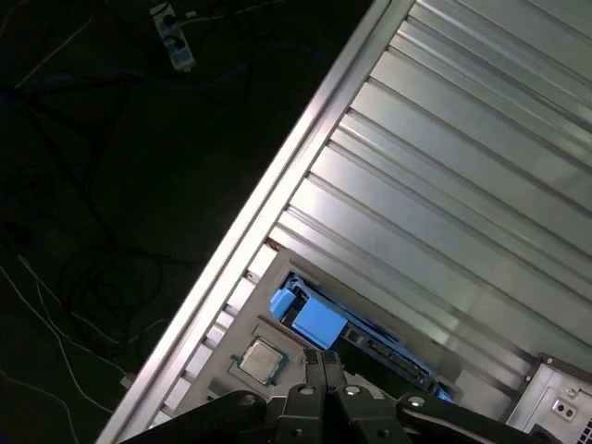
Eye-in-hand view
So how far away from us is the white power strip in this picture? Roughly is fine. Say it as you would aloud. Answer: one hundred twenty-one centimetres
